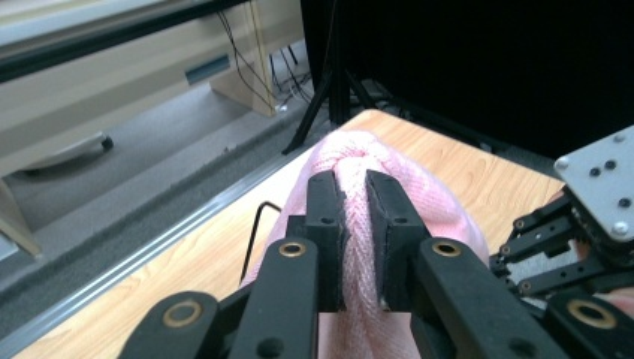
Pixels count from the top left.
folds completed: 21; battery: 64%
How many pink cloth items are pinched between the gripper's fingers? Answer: There is one pink cloth item between the fingers.
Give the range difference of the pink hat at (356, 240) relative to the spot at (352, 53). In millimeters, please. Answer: roughly -1531 millimeters
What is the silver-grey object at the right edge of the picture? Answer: It is a metal plate with screws and holes, attached to black mechanical parts.
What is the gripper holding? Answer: The gripper is holding a piece of soft pink fabric.
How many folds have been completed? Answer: 21 folds have been completed.
